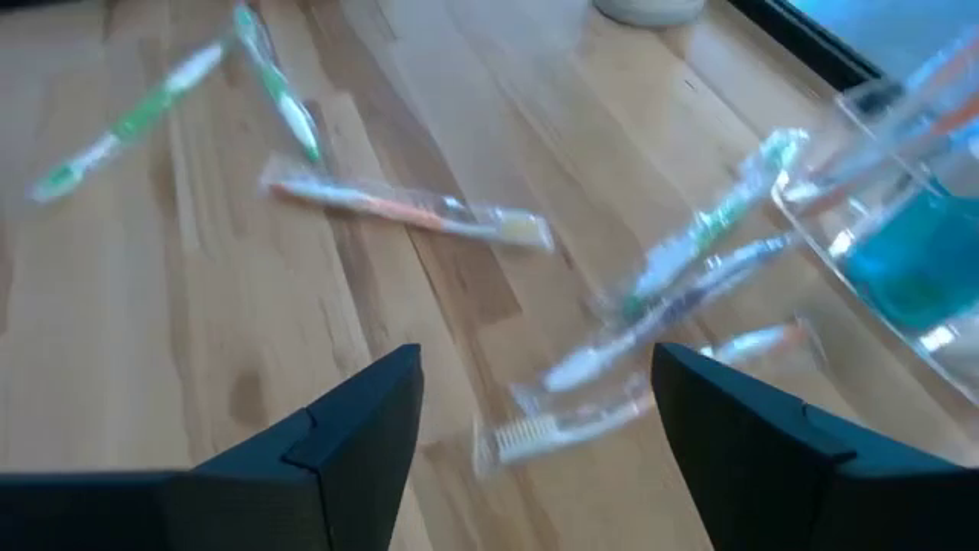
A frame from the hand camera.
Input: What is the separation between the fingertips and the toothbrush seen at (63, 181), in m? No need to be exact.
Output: Estimated at 0.38 metres.
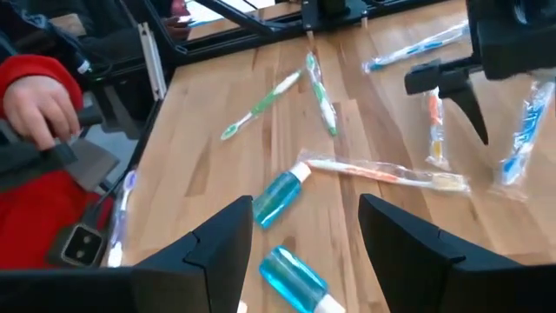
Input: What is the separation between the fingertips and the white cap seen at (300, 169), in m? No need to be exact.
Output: Estimated at 0.24 metres.
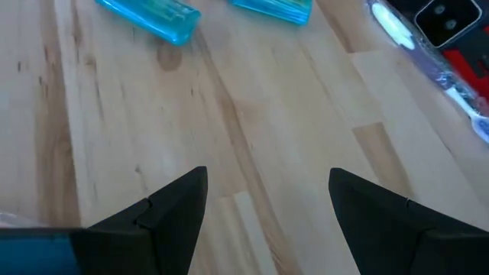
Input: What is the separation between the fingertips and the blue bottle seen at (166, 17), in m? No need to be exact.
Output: Estimated at 0.13 metres.
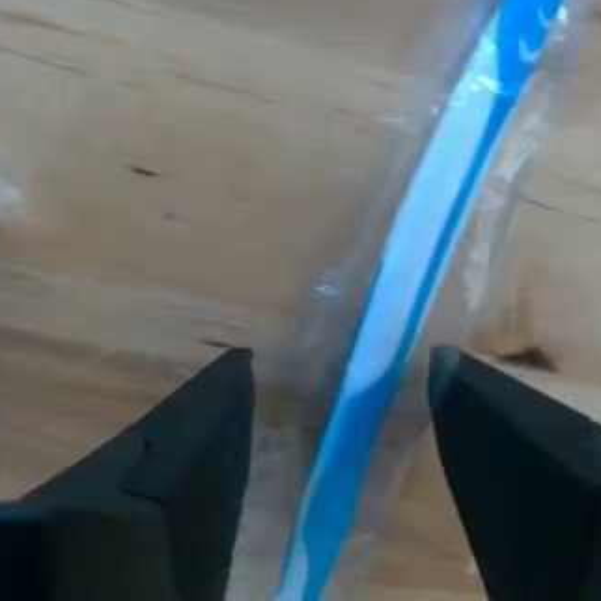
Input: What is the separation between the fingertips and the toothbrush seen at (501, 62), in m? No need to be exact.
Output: Estimated at 0.06 metres.
